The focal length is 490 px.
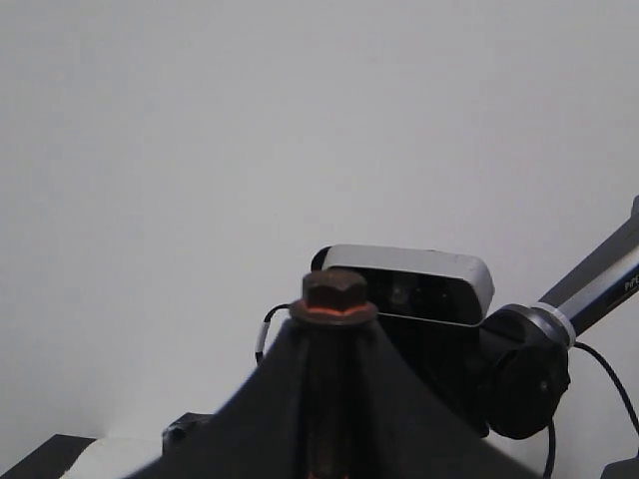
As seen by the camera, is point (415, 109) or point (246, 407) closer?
point (246, 407)

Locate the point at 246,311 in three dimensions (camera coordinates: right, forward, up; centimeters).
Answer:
(-10.7, 70.9, -13.5)

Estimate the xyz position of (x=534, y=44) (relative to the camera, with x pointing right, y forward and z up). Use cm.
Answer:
(27.2, 63.1, 22.1)

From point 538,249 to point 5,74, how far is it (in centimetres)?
75.7

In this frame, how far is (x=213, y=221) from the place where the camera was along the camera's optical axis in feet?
2.264

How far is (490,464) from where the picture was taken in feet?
0.209

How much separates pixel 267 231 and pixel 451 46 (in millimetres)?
344

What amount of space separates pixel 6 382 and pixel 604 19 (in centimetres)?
97.0

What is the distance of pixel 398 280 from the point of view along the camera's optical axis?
0.217 meters

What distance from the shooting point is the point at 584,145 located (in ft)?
2.123

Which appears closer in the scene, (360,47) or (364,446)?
(364,446)

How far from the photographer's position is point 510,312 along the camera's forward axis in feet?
1.045

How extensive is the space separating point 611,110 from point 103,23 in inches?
26.39

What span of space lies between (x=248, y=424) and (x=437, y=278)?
15.3 centimetres

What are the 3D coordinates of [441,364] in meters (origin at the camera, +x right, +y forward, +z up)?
(0.066, 0.268, -0.079)

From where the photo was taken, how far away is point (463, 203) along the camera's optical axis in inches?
26.15

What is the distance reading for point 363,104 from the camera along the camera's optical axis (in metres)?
0.653

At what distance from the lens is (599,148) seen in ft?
2.121

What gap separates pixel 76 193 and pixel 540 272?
25.54 inches

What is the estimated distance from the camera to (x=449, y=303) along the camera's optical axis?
0.714 ft

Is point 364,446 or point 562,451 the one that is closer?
point 364,446
